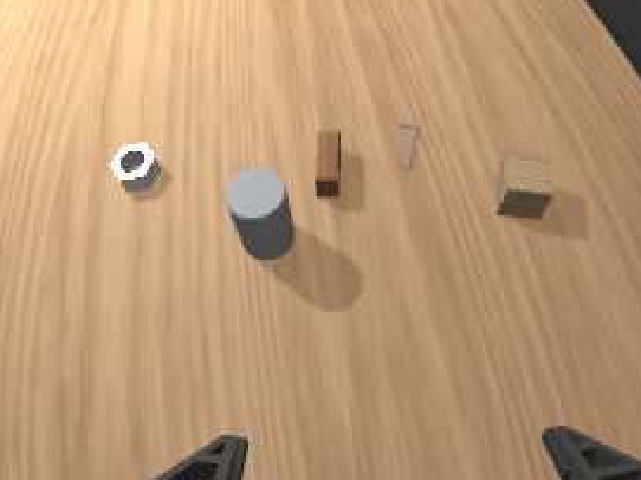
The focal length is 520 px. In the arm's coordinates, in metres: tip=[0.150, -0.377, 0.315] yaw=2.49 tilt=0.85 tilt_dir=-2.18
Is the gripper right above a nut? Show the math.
Nut: at (133, 159)
Where the gripper would land, going straight down: (370, 469)
Error right in the picture: about -0.212 m
Error up in the picture: about 0.257 m
Picture right, in the arm's axes = (cos(yaw), sin(yaw)) = (cos(2.49), sin(2.49)) = (-0.795, 0.606)
Picture up, in the arm's axes = (-sin(yaw), cos(yaw)) = (-0.606, -0.795)
Move = error right * picture right + error up * picture up = -0.212 * (-0.795, 0.606) + 0.257 * (-0.606, -0.795) = (0.013, -0.333) m
Goal = tip + move = (0.150, -0.377) + (0.013, -0.333) = (0.163, -0.710) m
Distance to move = sqrt(0.013^2 + (-0.333)^2) = 0.333 m
Lined up (within 0.02 m)? 0.333 >= 0.02, so no
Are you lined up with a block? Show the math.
Block: at (327, 164)
Where the gripper would land, going straight down: (370, 469)
Error right in the picture: about -0.032 m
Error up in the picture: about 0.233 m
Picture right, in the arm's axes = (cos(yaw), sin(yaw)) = (cos(2.49), sin(2.49)) = (-0.795, 0.606)
Picture up, in the arm's axes = (-sin(yaw), cos(yaw)) = (-0.606, -0.795)
Move = error right * picture right + error up * picture up = -0.032 * (-0.795, 0.606) + 0.233 * (-0.606, -0.795) = (-0.116, -0.205) m
Goal = tip + move = (0.150, -0.377) + (-0.116, -0.205) = (0.034, -0.582) m
Distance to move = sqrt((-0.116)^2 + (-0.205)^2) = 0.236 m
Lined up (within 0.02 m)? 0.236 >= 0.02, so no
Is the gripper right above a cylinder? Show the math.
Cylinder: at (261, 213)
Where the gripper would land, going straight down: (370, 469)
Error right in the picture: about -0.074 m
Error up in the picture: about 0.163 m
Picture right, in the arm's axes = (cos(yaw), sin(yaw)) = (cos(2.49), sin(2.49)) = (-0.795, 0.606)
Picture up, in the arm's axes = (-sin(yaw), cos(yaw)) = (-0.606, -0.795)
Move = error right * picture right + error up * picture up = -0.074 * (-0.795, 0.606) + 0.163 * (-0.606, -0.795) = (-0.040, -0.174) m
Goal = tip + move = (0.150, -0.377) + (-0.040, -0.174) = (0.110, -0.551) m
Distance to move = sqrt((-0.040)^2 + (-0.174)^2) = 0.179 m
Lined up (within 0.02 m)? 0.179 >= 0.02, so no
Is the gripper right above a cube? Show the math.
Cube: at (523, 185)
Where the gripper would land, going straight down: (370, 469)
Error right in the picture: about 0.124 m
Error up in the picture: about 0.202 m
Picture right, in the arm's axes = (cos(yaw), sin(yaw)) = (cos(2.49), sin(2.49)) = (-0.795, 0.606)
Picture up, in the arm's axes = (-sin(yaw), cos(yaw)) = (-0.606, -0.795)
Move = error right * picture right + error up * picture up = 0.124 * (-0.795, 0.606) + 0.202 * (-0.606, -0.795) = (-0.221, -0.085) m
Goal = tip + move = (0.150, -0.377) + (-0.221, -0.085) = (-0.071, -0.462) m
Distance to move = sqrt((-0.221)^2 + (-0.085)^2) = 0.237 m
Lined up (within 0.02 m)? 0.237 >= 0.02, so no
